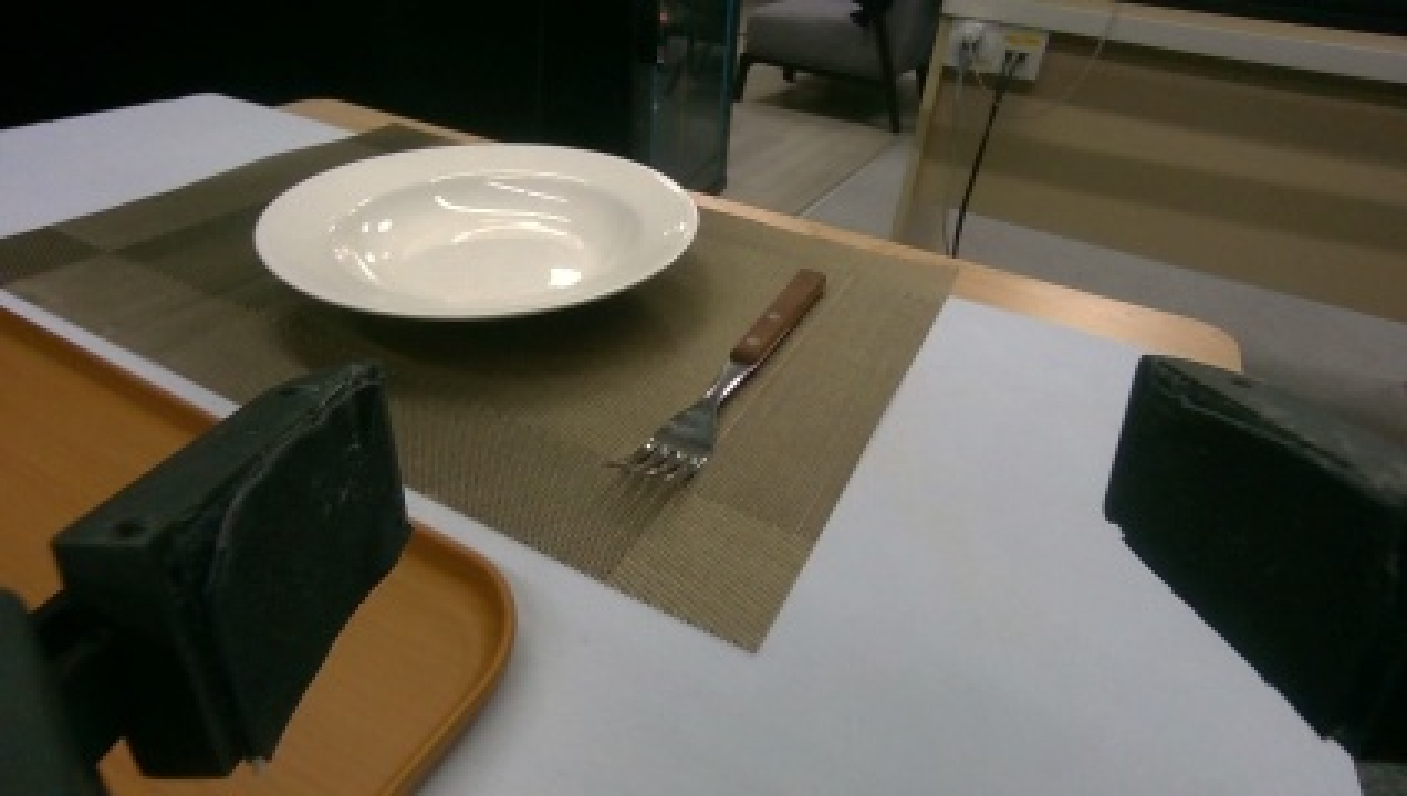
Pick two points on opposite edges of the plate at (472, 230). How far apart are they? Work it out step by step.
True size ≈ 20.5 cm
Edges: (257, 230), (695, 230)
Size in pixels = 695 - 257 = 438 px
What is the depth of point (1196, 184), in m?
1.273
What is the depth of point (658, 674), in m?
0.201
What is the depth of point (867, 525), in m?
0.254
